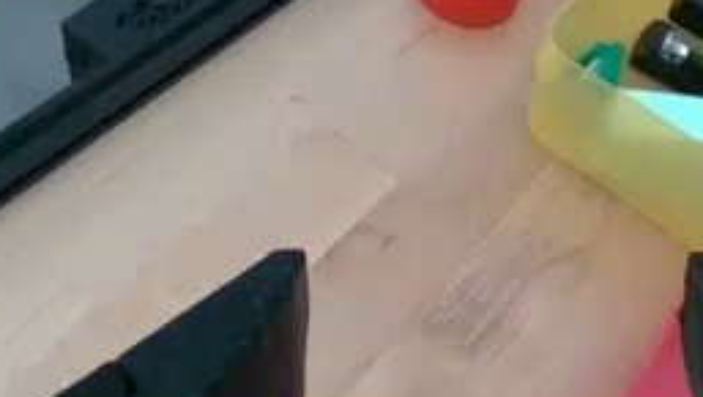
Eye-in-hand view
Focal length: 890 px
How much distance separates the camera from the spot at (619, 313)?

The camera is 394 mm from the spot at (619, 313).

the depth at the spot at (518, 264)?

Close to 401 mm.

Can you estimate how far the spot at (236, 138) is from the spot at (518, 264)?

The distance is about 142 mm.

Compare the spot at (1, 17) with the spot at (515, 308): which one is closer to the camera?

The spot at (515, 308) is the nearer one.

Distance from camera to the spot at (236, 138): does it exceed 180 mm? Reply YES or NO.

YES

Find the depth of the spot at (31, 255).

About 372 mm.

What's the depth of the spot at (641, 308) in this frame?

Its depth is about 397 mm.

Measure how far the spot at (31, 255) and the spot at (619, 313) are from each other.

Estimated: 252 mm.

